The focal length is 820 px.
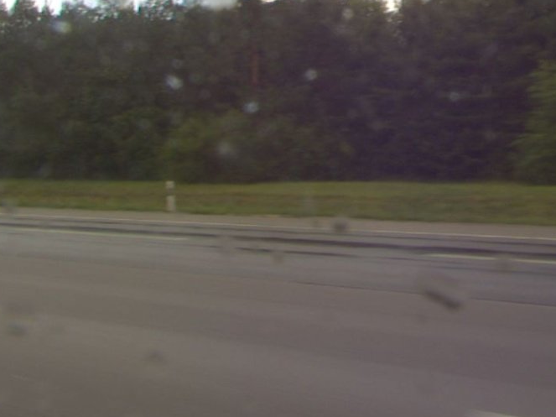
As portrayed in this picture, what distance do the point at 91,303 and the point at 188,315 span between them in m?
1.58

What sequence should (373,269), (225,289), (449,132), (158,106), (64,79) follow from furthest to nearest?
(64,79), (158,106), (449,132), (373,269), (225,289)

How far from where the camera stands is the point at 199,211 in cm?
2781

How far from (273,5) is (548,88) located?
16046 millimetres

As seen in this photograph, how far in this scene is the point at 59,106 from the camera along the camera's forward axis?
4737 centimetres

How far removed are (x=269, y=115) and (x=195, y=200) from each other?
24.8ft

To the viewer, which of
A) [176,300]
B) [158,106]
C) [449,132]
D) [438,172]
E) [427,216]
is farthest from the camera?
[158,106]

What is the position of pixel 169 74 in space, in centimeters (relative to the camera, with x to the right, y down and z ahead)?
(-612, -753, 4924)

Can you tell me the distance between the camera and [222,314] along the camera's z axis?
8626 millimetres

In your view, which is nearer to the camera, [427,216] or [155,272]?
[155,272]

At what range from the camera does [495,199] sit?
1035 inches

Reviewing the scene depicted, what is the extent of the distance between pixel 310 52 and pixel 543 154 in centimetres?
1553

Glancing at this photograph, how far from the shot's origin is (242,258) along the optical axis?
540 inches

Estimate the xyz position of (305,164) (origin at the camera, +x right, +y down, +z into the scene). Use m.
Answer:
(1.39, -2.00, 39.10)

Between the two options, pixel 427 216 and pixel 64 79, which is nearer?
pixel 427 216

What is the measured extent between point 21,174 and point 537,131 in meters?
31.7

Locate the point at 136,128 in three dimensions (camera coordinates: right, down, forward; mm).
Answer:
(-7194, -4056, 44728)

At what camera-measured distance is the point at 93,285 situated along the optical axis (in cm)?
1088

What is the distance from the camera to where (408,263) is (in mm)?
12285

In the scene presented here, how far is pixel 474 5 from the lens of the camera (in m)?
37.0

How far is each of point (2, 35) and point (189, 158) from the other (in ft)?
64.5

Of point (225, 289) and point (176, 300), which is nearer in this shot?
point (176, 300)

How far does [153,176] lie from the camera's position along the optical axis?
143ft
